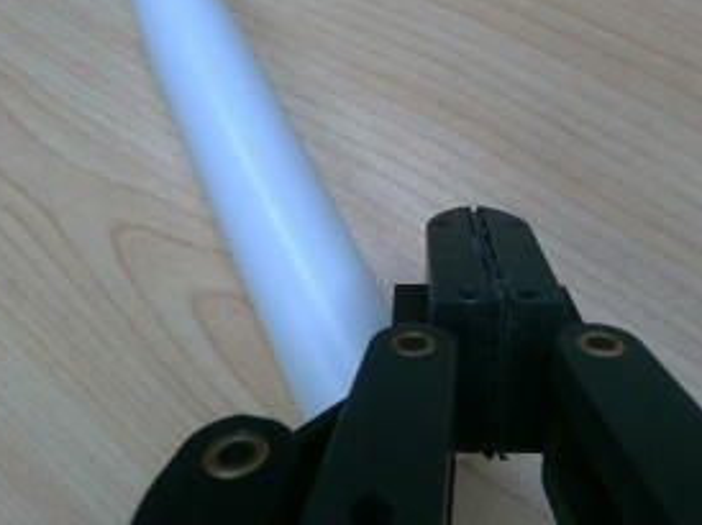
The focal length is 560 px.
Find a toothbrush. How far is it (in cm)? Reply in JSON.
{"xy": [249, 185], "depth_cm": 12.7}
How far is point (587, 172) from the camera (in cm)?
14.3
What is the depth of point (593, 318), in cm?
12.9
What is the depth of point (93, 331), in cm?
12.9
